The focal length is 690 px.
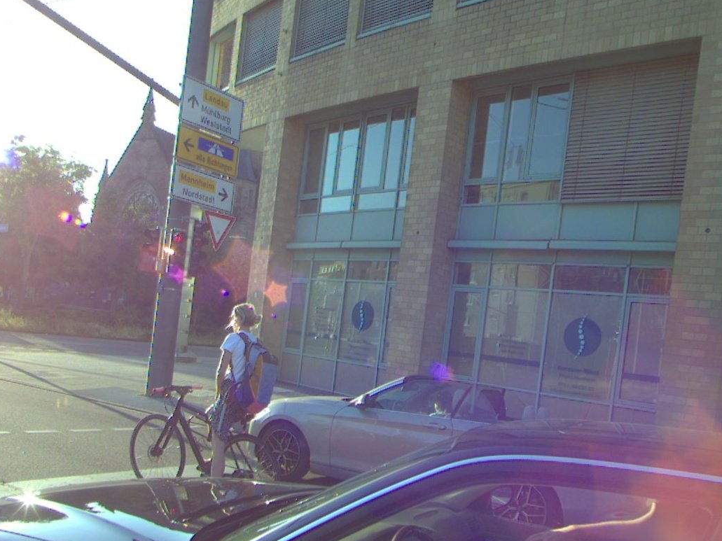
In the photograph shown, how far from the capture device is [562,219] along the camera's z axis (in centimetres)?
1361

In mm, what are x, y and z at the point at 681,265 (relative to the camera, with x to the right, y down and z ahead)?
(5154, -50, 11524)

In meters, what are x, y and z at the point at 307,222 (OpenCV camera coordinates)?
(-1.47, -1.21, 18.69)

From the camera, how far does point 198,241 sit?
2328 cm

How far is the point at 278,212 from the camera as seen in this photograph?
18.6 metres

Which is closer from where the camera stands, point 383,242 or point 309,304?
point 383,242

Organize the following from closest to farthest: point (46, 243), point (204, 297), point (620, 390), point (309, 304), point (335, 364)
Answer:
point (620, 390), point (335, 364), point (309, 304), point (46, 243), point (204, 297)

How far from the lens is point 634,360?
40.9 feet

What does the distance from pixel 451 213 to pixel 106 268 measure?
45164 millimetres

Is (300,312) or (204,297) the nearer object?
(300,312)

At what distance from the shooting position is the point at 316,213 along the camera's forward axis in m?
19.6

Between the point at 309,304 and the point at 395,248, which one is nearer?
the point at 395,248

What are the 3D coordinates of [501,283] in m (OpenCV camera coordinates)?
(2.92, 0.29, 14.72)

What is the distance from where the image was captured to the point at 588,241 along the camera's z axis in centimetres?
1295

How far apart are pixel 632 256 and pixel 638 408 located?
2.60 meters

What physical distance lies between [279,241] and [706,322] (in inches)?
424

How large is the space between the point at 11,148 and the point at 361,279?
38.1m

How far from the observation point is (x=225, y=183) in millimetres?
14067

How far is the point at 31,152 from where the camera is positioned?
4736 cm

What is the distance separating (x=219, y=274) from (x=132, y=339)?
27.1 meters

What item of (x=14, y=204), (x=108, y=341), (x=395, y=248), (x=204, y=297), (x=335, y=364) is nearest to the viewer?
(x=395, y=248)

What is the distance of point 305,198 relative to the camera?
1884 centimetres

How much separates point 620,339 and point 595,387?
3.09 feet
